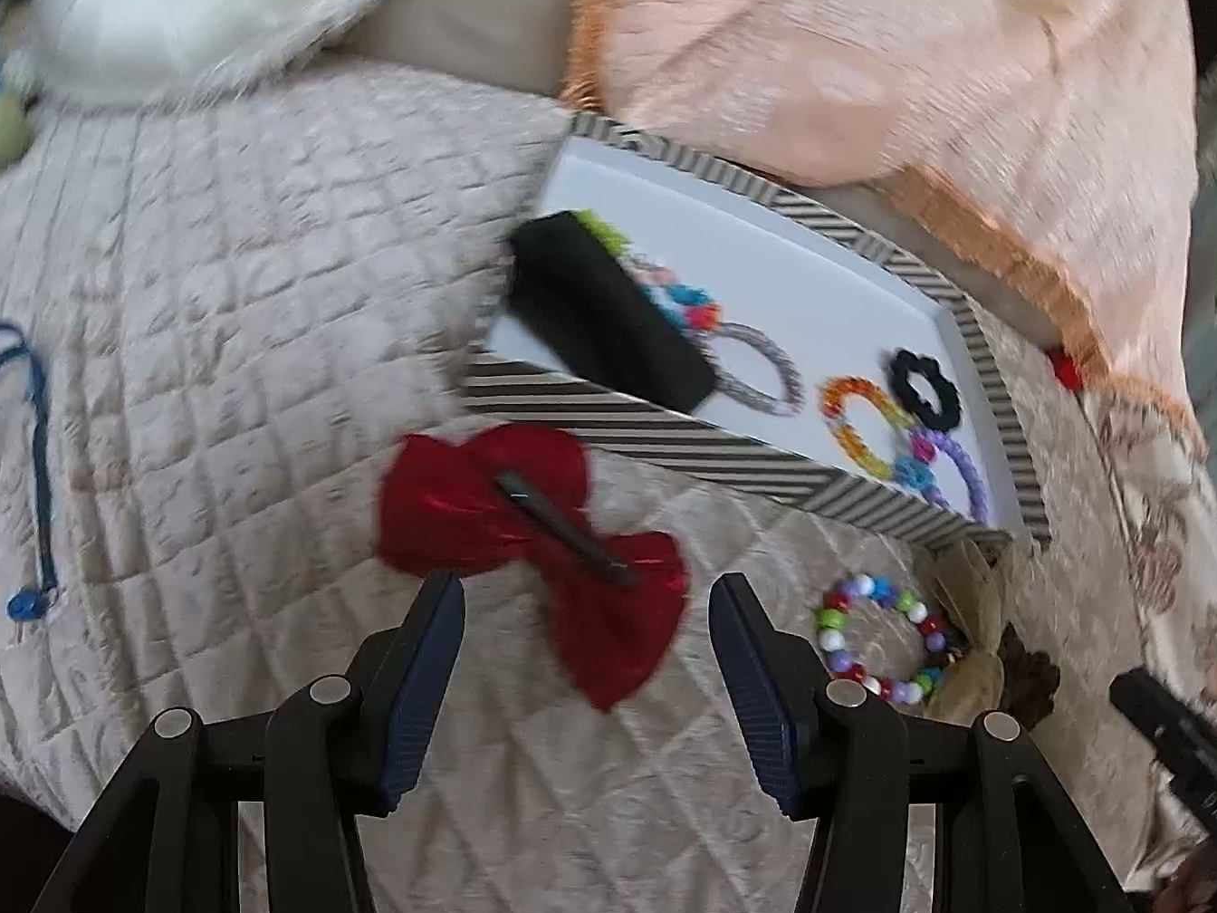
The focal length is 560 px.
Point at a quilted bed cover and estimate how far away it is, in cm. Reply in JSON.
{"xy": [246, 292], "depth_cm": 21.8}
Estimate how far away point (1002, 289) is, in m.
0.46
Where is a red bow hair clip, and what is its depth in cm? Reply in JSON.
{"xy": [447, 512], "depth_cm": 17.3}
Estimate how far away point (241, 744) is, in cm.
6.5
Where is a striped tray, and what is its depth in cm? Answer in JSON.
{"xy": [498, 386], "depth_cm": 20.1}
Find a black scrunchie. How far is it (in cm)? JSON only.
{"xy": [905, 365], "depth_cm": 31.7}
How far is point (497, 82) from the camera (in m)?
0.43
